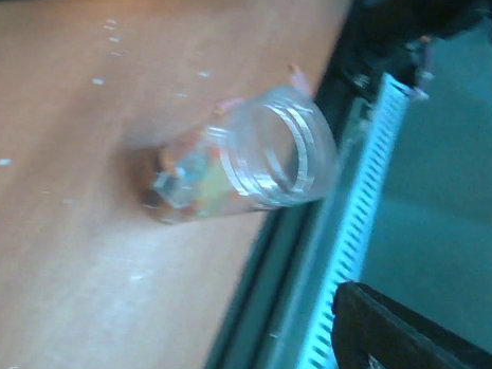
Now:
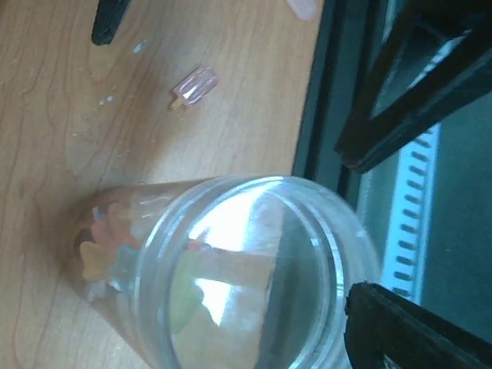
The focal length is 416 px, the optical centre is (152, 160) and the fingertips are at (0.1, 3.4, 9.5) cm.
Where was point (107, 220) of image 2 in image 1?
[178, 139]
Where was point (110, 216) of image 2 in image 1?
[181, 137]
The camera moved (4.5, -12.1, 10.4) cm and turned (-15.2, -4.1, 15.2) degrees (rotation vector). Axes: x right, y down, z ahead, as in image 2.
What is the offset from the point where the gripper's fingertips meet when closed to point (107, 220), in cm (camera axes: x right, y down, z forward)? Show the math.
In image 1: (178, 139)
Lens distortion: small
Corrected for the turn = (178, 139) rotated by (15.2, 4.1, -15.2) degrees = (188, 14)
Shift in y = 14 − 220 = -206 px
Pixels from centre = 14 − 160 = -146 px
Depth = (focal length × move down − pixels from centre × move ahead) ÷ shift = (416 × (-12.1) − (-146) × 10.4) ÷ (-206) = (-5033.6 − (-1518.4)) ÷ (-206) = -3515.2 ÷ (-206) = 17.1 cm
Right of the camera = (x − centre x) × depth ÷ focal length = (107 − 152) × 17.1 ÷ 416 = -1.8 cm
Down from the camera = (y − centre y) × depth ÷ focal length = (220 − 160) × 17.1 ÷ 416 = 2.5 cm
From the fingertips = (right, down, depth) − fingertips = (-1.8, 2.5, 17.1) − (0.1, 3.4, 9.5) = (-1.9, -0.9, 7.6) cm
Is that point where the fingertips would close? no
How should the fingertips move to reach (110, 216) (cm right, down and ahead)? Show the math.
In image 1: (181, 137)
Lens distortion: small
Corrected for the turn = (181, 137) rotated by (15.2, 4.1, -15.2) degrees = (191, 11)
Shift in y = 11 − 216 = -205 px
Pixels from centre = 11 − 160 = -149 px
Depth = (focal length × move down − pixels from centre × move ahead) ÷ shift = (416 × (-12.1) − (-149) × 10.4) ÷ (-205) = (-5033.6 − (-1549.6)) ÷ (-205) = -3484 ÷ (-205) = 17.0 cm
Right of the camera = (x − centre x) × depth ÷ focal length = (110 − 152) × 17.0 ÷ 416 = -1.7 cm
Down from the camera = (y − centre y) × depth ÷ focal length = (216 − 160) × 17.0 ÷ 416 = 2.3 cm
From the fingertips = (right, down, depth) − fingertips = (-1.7, 2.3, 17.0) − (0.1, 3.4, 9.5) = (-1.8, -1.1, 7.5) cm
Is that point where the fingertips would close? no
